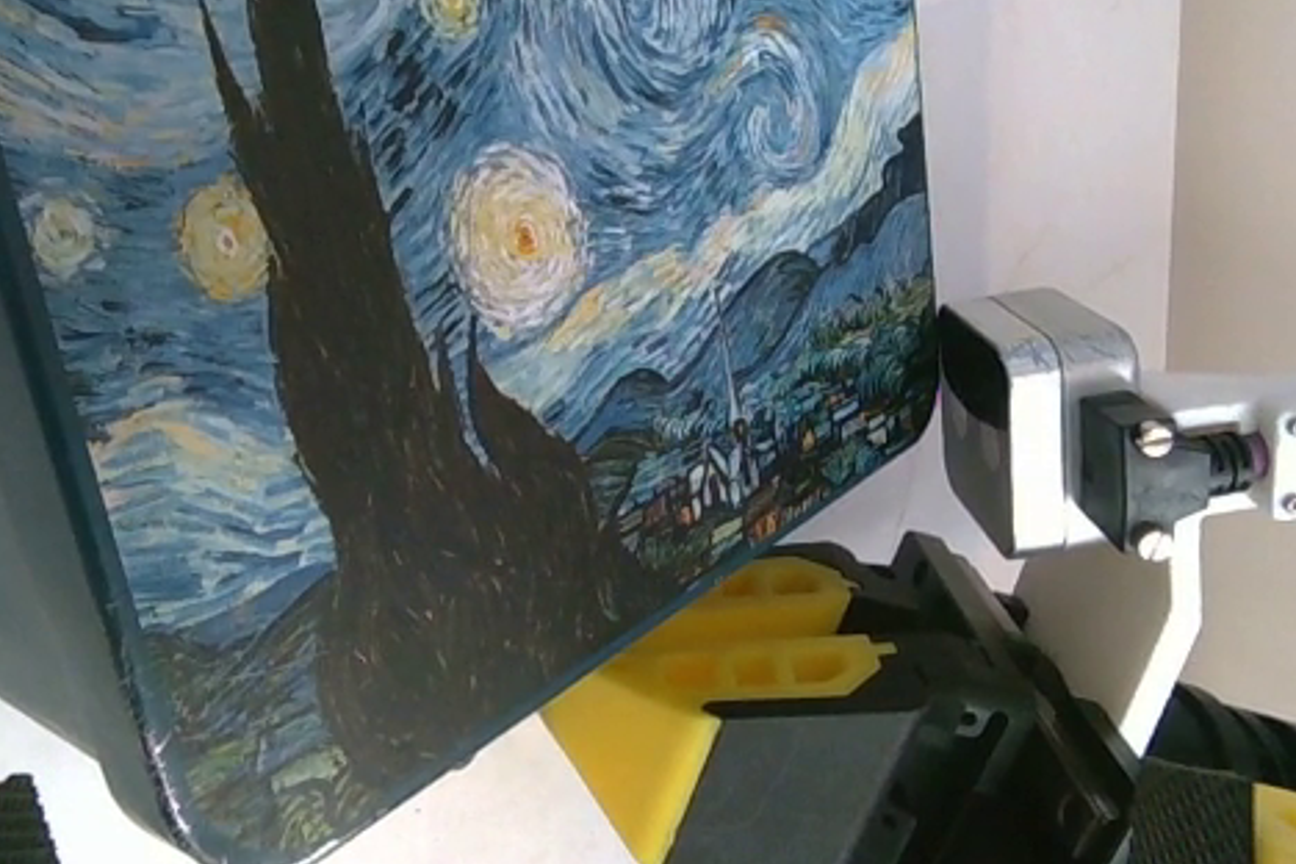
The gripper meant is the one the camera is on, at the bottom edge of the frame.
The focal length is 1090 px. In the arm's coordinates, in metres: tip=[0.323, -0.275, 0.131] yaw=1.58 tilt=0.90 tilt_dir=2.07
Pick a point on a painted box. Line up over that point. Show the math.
Painted box: at (364, 195)
Going straight down, the gripper lands at: (320, 734)
Error right in the image ≈ 0.006 m
Error up in the image ≈ 0.058 m
Image right, in the arm's axes = (cos(yaw), sin(yaw)) = (cos(1.58), sin(1.58)) = (-0.009, 1.000)
Image up, in the arm's axes = (-sin(yaw), cos(yaw)) = (-1.000, -0.009)
Move = error right · image right + error up · image up = 0.006 · (-0.009, 1.000) + 0.058 · (-1.000, -0.009) = (-0.058, 0.005) m
Target = tip + move = (0.323, -0.275) + (-0.058, 0.005) = (0.265, -0.270) m
Length of the move = √((-0.058)² + 0.005²) = 0.058 m
Lined up to begin with (within 0.02 m)? 0.058 ≥ 0.02, so no
